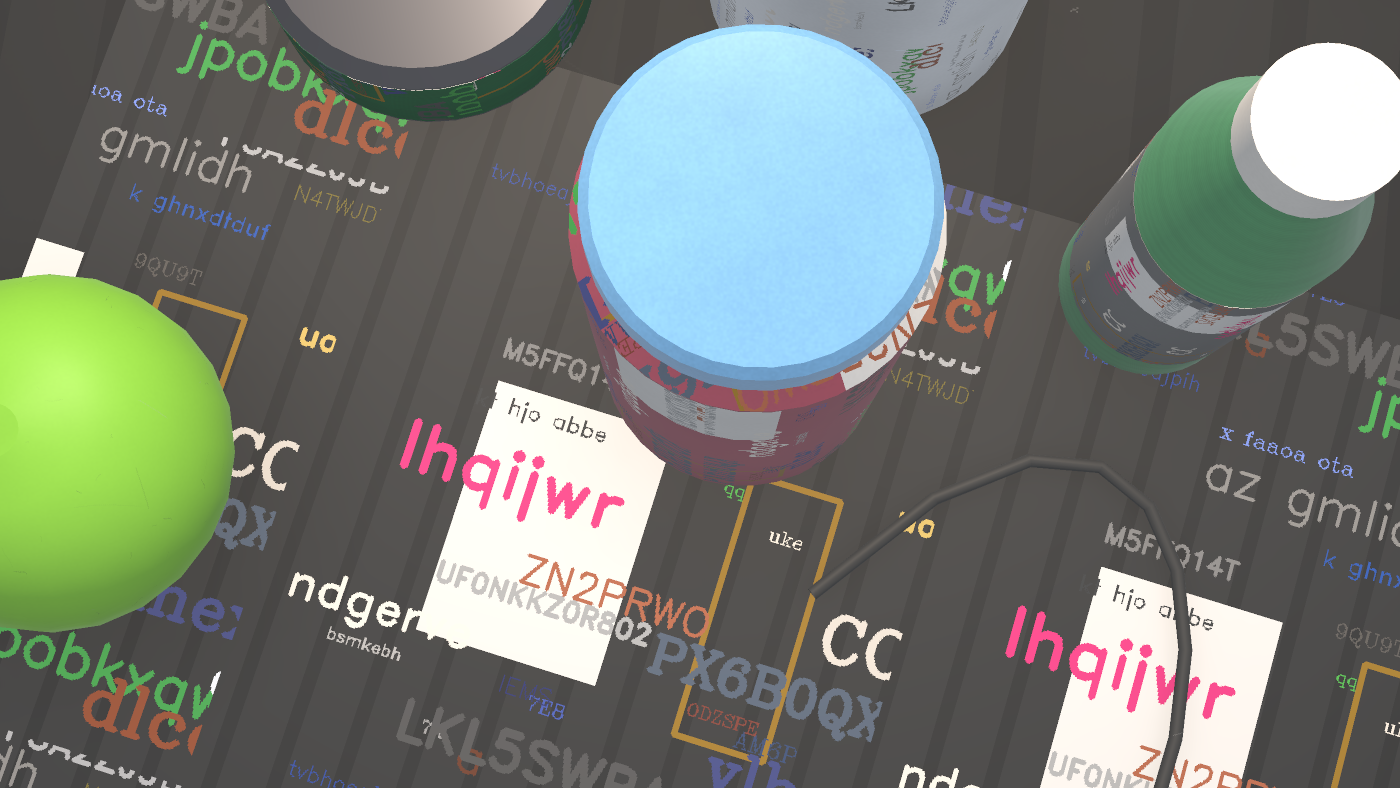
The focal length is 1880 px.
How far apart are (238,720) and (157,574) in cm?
5.8

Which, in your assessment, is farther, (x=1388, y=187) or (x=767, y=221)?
(x=1388, y=187)

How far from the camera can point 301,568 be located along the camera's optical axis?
0.473 metres

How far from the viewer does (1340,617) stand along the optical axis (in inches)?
18.56

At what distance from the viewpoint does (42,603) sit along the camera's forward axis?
41.5 centimetres

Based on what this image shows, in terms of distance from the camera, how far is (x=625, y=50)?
0.495 metres

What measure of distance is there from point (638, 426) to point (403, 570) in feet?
0.256

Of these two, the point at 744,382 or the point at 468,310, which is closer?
the point at 744,382

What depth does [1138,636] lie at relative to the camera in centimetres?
47.1

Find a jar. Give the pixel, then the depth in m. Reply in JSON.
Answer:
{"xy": [755, 247], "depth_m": 0.329}

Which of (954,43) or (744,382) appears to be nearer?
(744,382)

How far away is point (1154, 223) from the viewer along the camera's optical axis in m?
0.388

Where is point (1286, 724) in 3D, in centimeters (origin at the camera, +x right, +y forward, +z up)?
(14.6, 46.7, -8.2)

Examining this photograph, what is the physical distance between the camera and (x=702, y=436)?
390 mm

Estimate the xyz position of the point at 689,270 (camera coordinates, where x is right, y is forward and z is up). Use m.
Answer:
(-0.002, 0.329, 0.022)

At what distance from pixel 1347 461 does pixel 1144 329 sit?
79mm

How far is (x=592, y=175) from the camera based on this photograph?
1.087ft

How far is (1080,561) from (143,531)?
0.744ft
